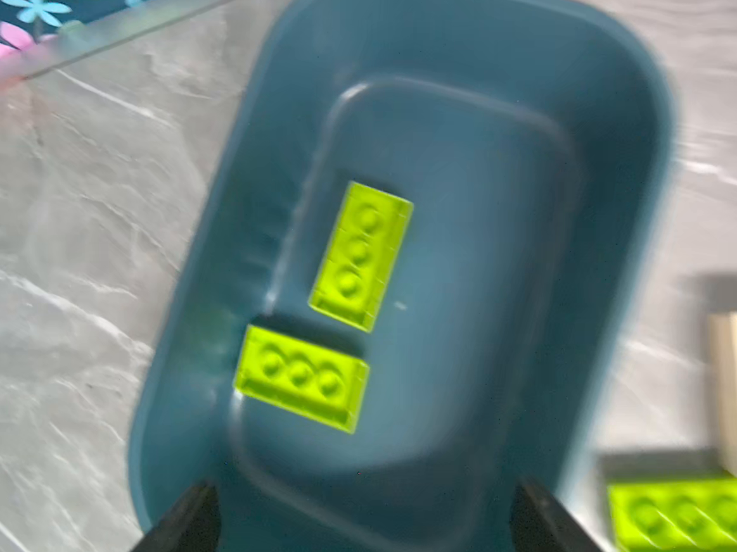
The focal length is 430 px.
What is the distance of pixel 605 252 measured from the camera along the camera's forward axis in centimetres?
16.6

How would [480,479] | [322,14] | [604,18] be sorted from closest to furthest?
[604,18]
[322,14]
[480,479]

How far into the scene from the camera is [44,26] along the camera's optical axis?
29.2 cm

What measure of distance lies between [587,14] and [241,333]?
200 mm

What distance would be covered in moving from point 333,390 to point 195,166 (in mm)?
148

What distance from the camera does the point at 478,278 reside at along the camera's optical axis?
0.699 ft

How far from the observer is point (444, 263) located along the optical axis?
217 millimetres

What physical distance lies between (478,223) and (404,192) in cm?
4.1

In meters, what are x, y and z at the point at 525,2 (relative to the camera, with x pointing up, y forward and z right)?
(0.097, 0.157, 0.059)

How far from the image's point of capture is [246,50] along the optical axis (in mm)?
253

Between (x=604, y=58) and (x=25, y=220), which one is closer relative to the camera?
(x=604, y=58)

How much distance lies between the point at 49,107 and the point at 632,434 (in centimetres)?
38.2

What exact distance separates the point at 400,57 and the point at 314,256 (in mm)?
105

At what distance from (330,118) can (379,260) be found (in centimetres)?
7.9

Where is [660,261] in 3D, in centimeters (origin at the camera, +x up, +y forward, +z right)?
(0.7, 20.2, 13.9)

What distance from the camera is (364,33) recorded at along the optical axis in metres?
0.196

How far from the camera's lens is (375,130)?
0.227 m

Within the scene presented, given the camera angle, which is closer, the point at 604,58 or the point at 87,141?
the point at 604,58

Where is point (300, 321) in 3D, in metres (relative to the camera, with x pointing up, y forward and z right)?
(-0.022, 0.227, -0.037)

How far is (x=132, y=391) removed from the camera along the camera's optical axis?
24.9cm

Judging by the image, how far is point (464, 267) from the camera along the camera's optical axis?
0.215 m

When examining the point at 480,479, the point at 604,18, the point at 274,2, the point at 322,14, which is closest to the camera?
the point at 604,18
